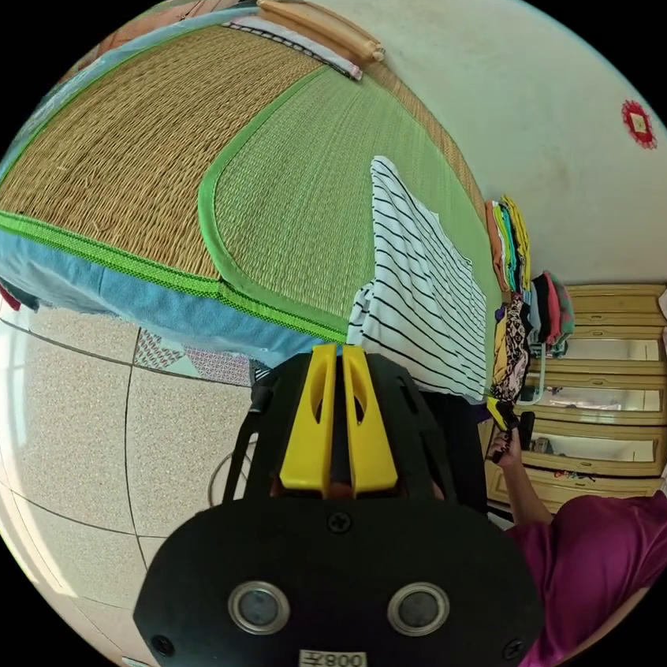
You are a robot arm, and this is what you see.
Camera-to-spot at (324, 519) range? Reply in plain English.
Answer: The spot at (324, 519) sits about 4.3 cm away.
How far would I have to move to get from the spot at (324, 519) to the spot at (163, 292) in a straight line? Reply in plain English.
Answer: Close to 18.3 cm.
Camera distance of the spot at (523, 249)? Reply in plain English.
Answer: Estimated at 65.2 cm.
